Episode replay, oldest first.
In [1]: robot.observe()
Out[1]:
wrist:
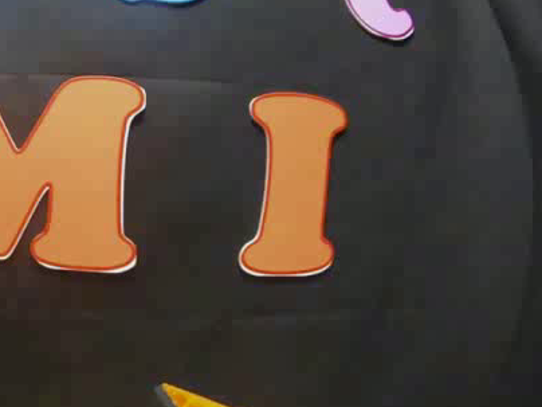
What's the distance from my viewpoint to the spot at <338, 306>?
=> 0.711 metres
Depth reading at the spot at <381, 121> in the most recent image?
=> 0.731 metres
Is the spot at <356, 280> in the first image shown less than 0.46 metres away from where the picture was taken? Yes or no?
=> no
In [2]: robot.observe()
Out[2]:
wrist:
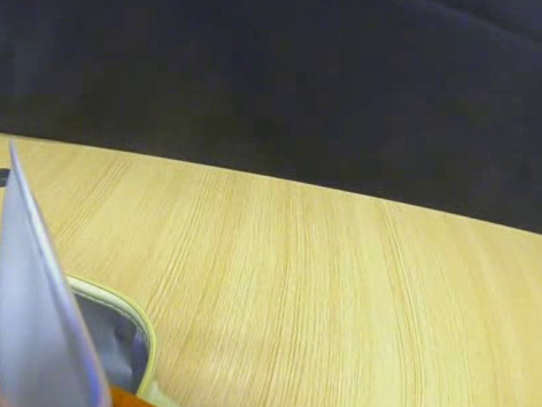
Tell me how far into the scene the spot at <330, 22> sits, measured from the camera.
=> 0.458 metres
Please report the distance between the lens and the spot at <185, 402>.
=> 0.307 metres
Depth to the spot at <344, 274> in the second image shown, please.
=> 0.489 metres
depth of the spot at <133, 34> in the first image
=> 0.586 metres
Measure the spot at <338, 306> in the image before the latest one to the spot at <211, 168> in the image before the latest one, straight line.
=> 0.334 metres
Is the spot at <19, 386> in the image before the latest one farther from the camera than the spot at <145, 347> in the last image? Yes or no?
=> yes
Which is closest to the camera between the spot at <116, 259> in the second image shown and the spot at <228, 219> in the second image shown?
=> the spot at <116, 259> in the second image shown
